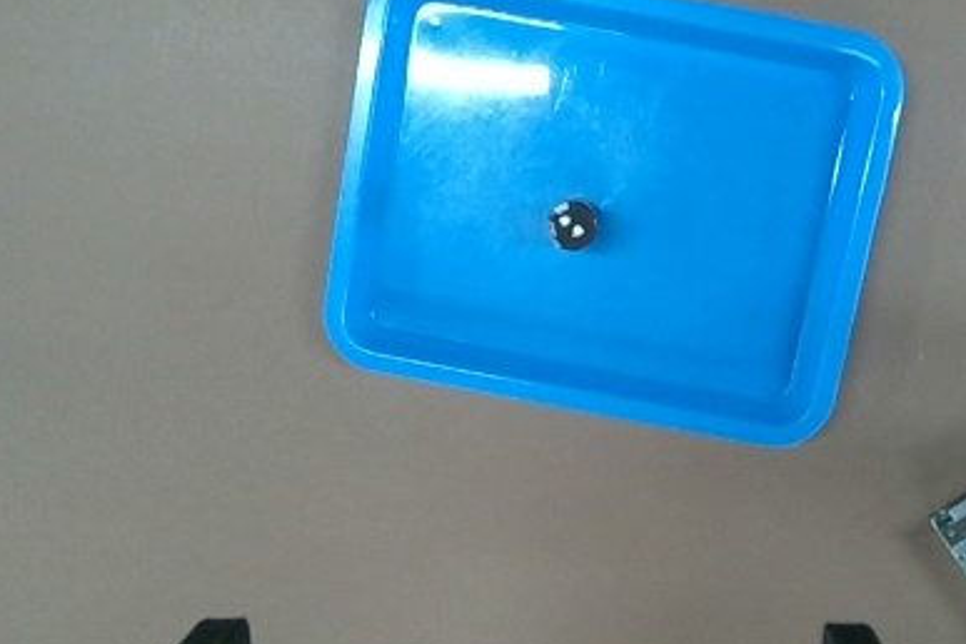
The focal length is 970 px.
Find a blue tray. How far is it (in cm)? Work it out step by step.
Position in the image: (720, 138)
Edges: (348, 150), (868, 248)
Size in pixels = √((868 - 348)² + (248 - 150)²) = 529 px
Actual size ≈ 33.3 cm
Depth = focal length × actual size / size in pixels = 970 × 33.3 / 529 = 61.1 cm
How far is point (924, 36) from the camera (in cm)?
61.4
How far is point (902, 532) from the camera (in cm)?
66.6
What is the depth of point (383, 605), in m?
0.69
